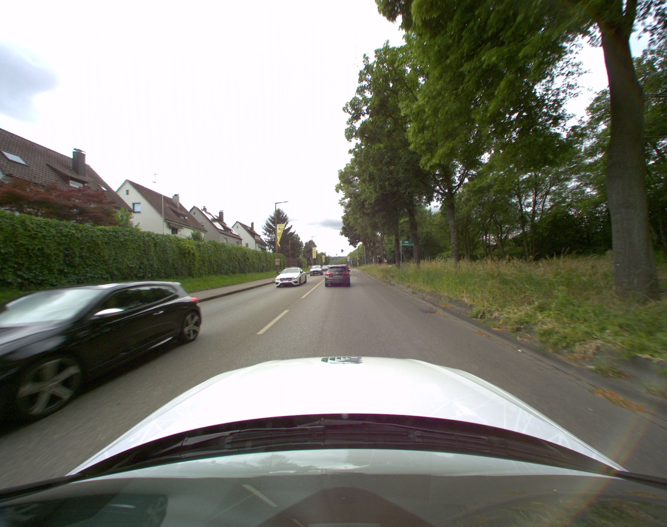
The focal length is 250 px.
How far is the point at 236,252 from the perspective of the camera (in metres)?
26.8

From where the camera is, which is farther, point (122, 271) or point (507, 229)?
point (507, 229)

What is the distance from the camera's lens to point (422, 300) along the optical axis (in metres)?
9.81

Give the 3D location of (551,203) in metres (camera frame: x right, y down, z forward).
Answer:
(19.96, -5.43, 23.33)

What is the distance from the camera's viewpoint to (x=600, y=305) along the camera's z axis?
4812 mm

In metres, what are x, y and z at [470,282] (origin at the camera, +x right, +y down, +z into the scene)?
(4.31, 0.66, 8.13)

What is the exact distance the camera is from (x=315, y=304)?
9.45 meters

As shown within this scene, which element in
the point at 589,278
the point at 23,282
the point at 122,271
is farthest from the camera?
the point at 122,271

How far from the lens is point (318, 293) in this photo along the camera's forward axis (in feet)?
43.3

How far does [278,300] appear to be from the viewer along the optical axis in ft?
36.5

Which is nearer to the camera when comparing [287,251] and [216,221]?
[216,221]

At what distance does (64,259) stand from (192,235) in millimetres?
27135

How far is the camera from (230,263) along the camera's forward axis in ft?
83.6

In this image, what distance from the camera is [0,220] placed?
8646 mm

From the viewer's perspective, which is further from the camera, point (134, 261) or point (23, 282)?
point (134, 261)

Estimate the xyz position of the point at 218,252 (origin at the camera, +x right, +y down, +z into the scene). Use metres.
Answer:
(-11.11, -0.89, 23.18)

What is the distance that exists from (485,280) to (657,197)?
53.4ft

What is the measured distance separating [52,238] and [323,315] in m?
11.7

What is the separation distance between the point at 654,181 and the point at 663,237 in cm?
796

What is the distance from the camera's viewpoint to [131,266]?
13566 millimetres

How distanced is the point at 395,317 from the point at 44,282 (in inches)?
530

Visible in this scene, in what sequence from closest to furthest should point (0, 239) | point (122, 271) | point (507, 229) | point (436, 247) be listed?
point (0, 239)
point (122, 271)
point (507, 229)
point (436, 247)

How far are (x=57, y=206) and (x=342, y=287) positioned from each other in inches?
642
